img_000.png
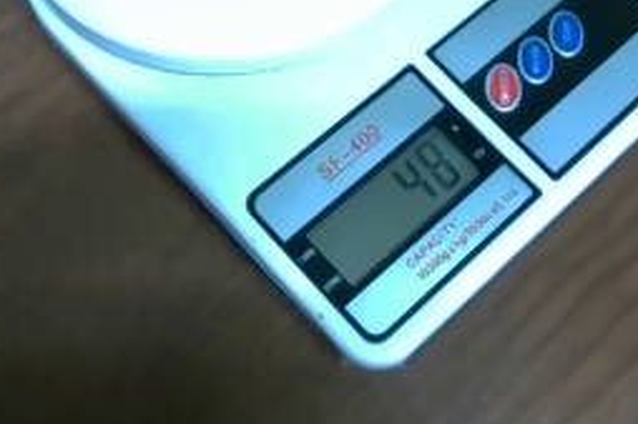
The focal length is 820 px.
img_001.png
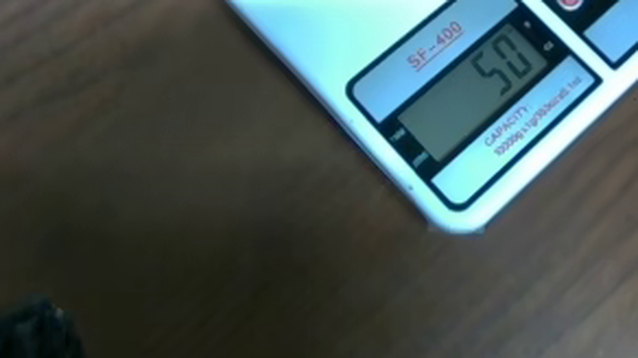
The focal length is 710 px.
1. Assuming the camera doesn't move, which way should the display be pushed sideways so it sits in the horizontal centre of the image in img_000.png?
left
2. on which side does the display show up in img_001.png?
right
